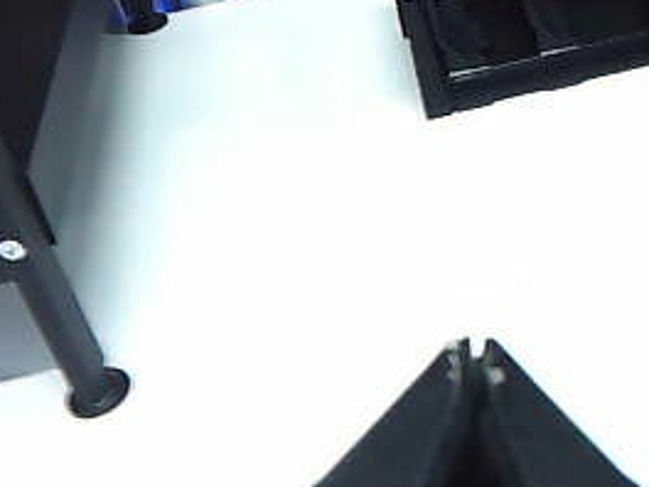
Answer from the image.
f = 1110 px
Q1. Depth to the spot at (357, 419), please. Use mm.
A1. 470 millimetres

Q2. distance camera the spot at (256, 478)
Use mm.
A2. 460 millimetres

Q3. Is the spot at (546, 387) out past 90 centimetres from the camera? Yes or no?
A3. no

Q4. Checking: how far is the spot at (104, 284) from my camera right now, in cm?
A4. 58.2 centimetres

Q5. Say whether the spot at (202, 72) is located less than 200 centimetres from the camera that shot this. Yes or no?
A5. yes

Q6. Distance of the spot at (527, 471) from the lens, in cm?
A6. 9.6 centimetres

